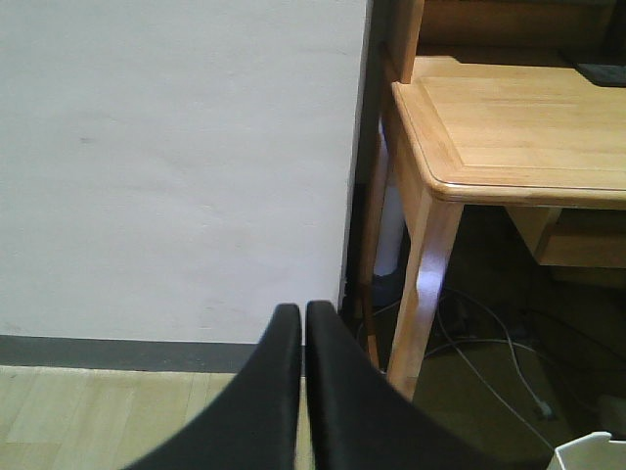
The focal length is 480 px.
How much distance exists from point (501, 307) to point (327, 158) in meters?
0.88

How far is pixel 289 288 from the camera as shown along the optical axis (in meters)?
1.05

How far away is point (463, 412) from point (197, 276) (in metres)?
0.71

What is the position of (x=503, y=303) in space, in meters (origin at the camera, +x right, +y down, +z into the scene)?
(0.600, 0.267, 1.457)

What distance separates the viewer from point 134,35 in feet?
2.43

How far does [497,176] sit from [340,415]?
527 mm

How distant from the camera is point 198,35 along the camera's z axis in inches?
29.09

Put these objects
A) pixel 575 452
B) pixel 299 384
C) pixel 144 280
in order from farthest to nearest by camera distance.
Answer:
1. pixel 144 280
2. pixel 575 452
3. pixel 299 384

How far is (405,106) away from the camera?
711 millimetres

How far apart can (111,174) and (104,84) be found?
0.566 ft

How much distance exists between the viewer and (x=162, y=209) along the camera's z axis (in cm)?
92.9

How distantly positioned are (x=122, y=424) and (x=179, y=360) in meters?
0.18

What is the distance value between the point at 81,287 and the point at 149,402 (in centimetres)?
31.4

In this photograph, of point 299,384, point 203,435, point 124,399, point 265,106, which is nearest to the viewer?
point 203,435

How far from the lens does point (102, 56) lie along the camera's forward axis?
0.76m

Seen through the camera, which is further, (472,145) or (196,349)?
(196,349)

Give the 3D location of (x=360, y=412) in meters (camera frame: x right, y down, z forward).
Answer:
(0.009, 0.029, 0.072)

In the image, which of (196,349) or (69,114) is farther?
(196,349)

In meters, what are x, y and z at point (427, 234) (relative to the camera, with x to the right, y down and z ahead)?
(0.155, 0.026, 0.599)

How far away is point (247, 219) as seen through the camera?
941 millimetres

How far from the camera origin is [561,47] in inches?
36.81

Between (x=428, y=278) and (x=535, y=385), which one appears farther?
(x=535, y=385)

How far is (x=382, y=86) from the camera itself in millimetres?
882
